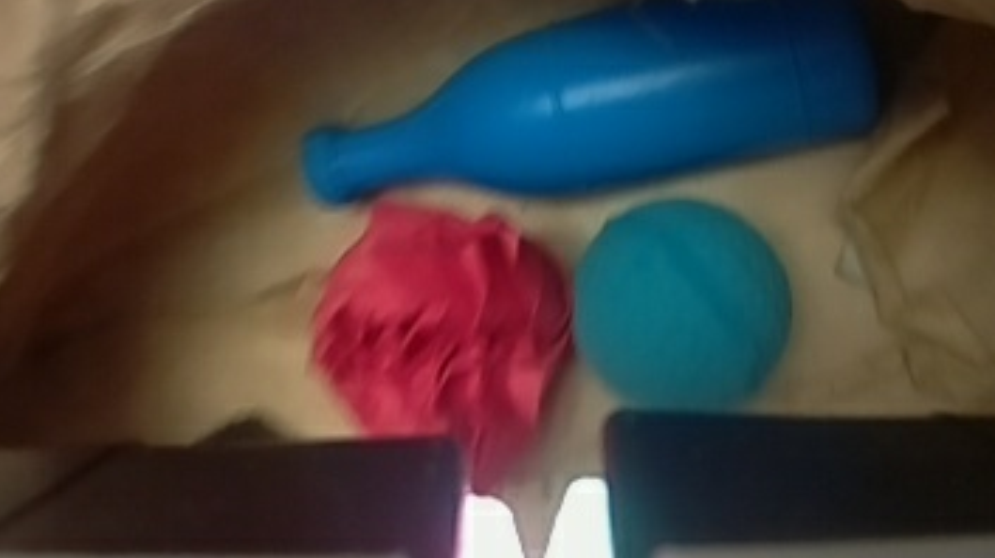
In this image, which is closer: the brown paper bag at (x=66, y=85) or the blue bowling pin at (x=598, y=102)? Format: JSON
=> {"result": "brown paper bag"}
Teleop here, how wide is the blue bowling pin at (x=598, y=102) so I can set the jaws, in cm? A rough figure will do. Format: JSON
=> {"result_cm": 3}
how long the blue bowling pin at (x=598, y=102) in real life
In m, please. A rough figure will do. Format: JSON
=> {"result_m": 0.11}
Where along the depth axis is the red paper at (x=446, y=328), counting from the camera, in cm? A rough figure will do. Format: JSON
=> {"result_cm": 17}
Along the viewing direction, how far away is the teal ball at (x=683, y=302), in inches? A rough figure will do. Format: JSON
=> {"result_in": 6}
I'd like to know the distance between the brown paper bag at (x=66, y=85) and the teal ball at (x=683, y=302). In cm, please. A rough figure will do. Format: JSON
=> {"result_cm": 11}
